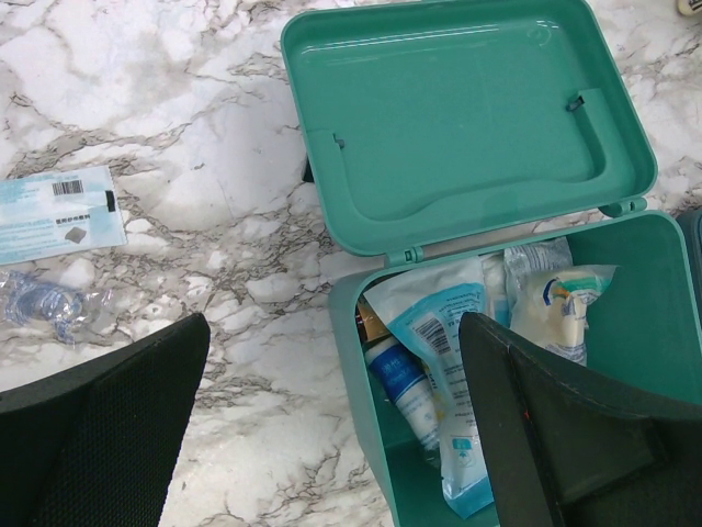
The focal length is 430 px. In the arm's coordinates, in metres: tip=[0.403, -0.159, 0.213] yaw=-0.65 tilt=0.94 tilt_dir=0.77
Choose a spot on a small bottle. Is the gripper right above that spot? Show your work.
Small bottle: pixel (388, 359)
Where the gripper would land: (295, 305)
Gap right in the image ≈ 0.067 m
Gap up in the image ≈ -0.040 m
Image right, in the arm's axes = (cos(yaw), sin(yaw)) = (cos(-0.65), sin(-0.65)) = (0.796, -0.605)
Image up, in the arm's axes = (-sin(yaw), cos(yaw)) = (0.605, 0.796)
Move = gap right · image right + gap up · image up = 0.067 · (0.796, -0.605) + (-0.040) · (0.605, 0.796) = (0.029, -0.072) m
New position = tip + move = (0.403, -0.159) + (0.029, -0.072) = (0.432, -0.231) m
Distance to move = √(0.029² + (-0.072)²) = 0.078 m
Lined up (within 0.02 m)? 0.078 ≥ 0.02, so no
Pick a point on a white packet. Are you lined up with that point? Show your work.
White packet: pixel (554, 299)
Where the gripper would land: (295, 305)
Gap right in the image ≈ 0.158 m
Gap up in the image ≈ 0.005 m
Image right, in the arm's axes = (cos(yaw), sin(yaw)) = (cos(-0.65), sin(-0.65)) = (0.796, -0.605)
Image up, in the arm's axes = (-sin(yaw), cos(yaw)) = (0.605, 0.796)
Move = gap right · image right + gap up · image up = 0.158 · (0.796, -0.605) + 0.005 · (0.605, 0.796) = (0.129, -0.092) m
New position = tip + move = (0.403, -0.159) + (0.129, -0.092) = (0.532, -0.251) m
Distance to move = √(0.129² + (-0.092)²) = 0.158 m
Lined up (within 0.02 m)? 0.158 ≥ 0.02, so no
